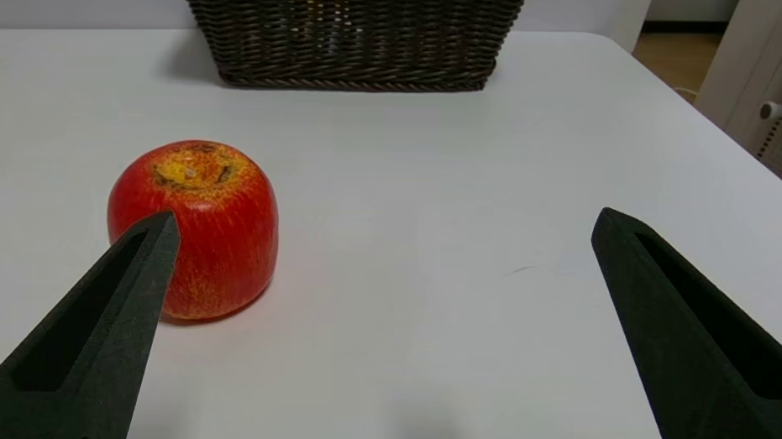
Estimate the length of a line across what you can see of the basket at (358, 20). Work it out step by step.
Real size ≈ 26.4 cm
Edge pixels: (193, 18), (517, 18)
Size in pixels = 517 − 193 = 324 px
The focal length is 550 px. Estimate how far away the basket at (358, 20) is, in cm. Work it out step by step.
Depth = focal length × real size / size in pixels = 550 × 26.4 / 324 = 44.8 cm
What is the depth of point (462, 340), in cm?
26.5
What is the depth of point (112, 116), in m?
0.445
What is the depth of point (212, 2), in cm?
42.9
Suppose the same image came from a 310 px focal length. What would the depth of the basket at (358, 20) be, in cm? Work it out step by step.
Depth = focal length × real size / size in pixels = 310 × 26.4 / 324 = 25.3 cm
